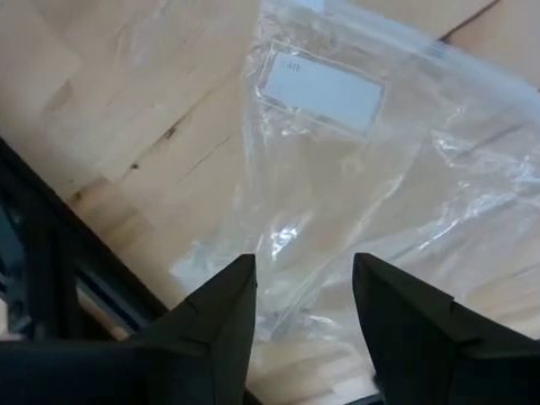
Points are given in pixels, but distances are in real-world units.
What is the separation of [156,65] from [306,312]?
0.165m

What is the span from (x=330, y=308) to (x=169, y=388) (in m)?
0.198

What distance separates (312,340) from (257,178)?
0.390ft

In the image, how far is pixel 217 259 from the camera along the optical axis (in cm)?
22.0

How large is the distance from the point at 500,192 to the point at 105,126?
20.6cm

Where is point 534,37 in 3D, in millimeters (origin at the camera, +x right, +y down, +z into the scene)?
(111, -69, 155)

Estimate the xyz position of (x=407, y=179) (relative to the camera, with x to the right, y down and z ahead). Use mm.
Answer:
(70, -12, 187)

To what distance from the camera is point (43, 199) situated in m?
0.202

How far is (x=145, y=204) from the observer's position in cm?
20.8

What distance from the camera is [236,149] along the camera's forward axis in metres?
0.189

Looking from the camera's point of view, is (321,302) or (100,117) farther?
(321,302)

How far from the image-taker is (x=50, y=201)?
0.669 ft

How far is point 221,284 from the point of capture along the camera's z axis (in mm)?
81

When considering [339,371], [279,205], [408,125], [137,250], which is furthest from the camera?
[339,371]

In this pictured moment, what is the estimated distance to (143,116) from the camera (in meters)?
0.186

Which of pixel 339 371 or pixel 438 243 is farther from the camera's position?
pixel 339 371

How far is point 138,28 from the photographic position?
16.8 cm
